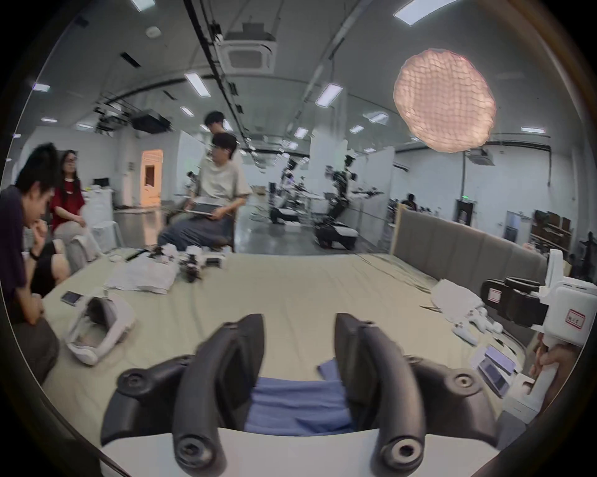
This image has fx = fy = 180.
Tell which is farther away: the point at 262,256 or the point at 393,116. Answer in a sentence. Of the point at 262,256 and the point at 393,116, the more distant from the viewpoint is the point at 393,116.
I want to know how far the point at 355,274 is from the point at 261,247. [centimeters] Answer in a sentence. The direct distance between the point at 355,274 and the point at 261,247 works out to 195.7 centimetres.
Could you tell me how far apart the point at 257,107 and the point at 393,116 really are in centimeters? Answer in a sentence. The point at 393,116 lies at a distance from the point at 257,107 of about 562.0 centimetres.
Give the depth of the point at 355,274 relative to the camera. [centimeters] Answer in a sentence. Relative to the camera, the point at 355,274 sits at a depth of 86.5 centimetres.
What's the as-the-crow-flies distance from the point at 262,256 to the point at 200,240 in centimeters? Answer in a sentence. The point at 200,240 lies at a distance from the point at 262,256 of about 48.4 centimetres.
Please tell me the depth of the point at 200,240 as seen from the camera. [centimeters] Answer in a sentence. The estimated depth of the point at 200,240 from the camera is 108.9 centimetres.
